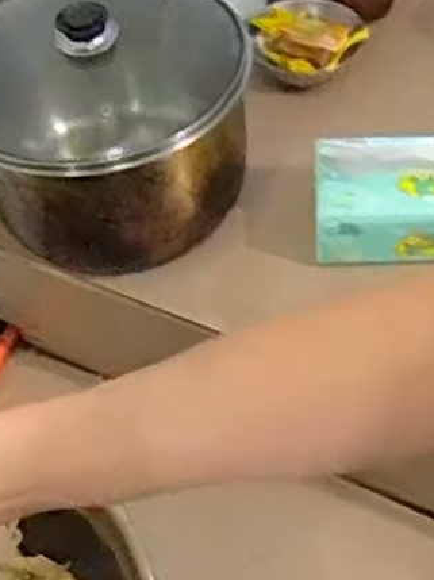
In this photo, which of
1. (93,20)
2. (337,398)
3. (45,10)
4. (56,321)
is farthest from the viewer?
(56,321)

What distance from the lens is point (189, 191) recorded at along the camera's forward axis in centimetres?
69.5

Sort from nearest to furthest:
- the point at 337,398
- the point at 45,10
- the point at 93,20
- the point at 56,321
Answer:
the point at 337,398 → the point at 93,20 → the point at 45,10 → the point at 56,321

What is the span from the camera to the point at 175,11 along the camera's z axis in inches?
30.24

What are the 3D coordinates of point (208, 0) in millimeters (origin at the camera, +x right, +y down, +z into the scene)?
(-6, -230, 752)

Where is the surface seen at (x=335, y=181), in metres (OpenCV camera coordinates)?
(0.089, -0.081, 0.700)

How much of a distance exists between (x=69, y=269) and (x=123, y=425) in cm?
39.0

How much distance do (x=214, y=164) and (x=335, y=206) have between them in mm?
96

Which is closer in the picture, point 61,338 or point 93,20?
point 93,20

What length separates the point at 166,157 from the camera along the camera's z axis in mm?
670

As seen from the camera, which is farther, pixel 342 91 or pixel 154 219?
pixel 342 91

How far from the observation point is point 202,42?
31.02 inches

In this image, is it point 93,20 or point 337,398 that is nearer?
point 337,398

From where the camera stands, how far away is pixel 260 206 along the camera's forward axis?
819 mm

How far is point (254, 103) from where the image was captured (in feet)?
2.801

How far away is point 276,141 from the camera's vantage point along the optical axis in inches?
33.46

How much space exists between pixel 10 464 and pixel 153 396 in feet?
0.211

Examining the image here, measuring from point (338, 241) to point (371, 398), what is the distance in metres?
0.376

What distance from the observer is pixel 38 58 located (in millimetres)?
797

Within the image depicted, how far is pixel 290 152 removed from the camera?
0.849 metres

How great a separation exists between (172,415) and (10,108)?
504 mm

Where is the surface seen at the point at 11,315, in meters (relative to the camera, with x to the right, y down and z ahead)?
(-0.191, 0.024, 0.888)

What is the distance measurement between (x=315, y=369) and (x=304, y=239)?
0.472m
